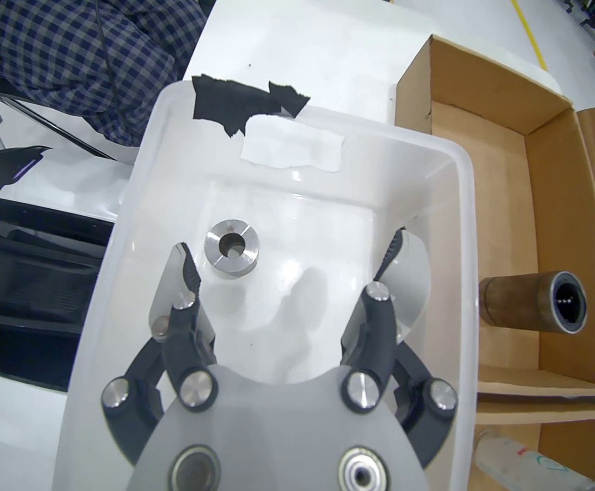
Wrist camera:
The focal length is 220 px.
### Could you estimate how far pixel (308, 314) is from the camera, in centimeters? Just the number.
20

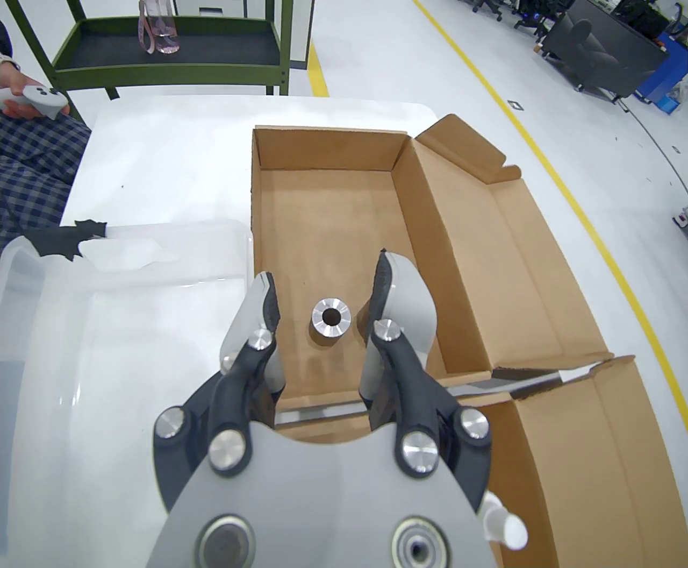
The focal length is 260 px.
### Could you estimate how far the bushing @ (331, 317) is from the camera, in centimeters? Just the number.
26

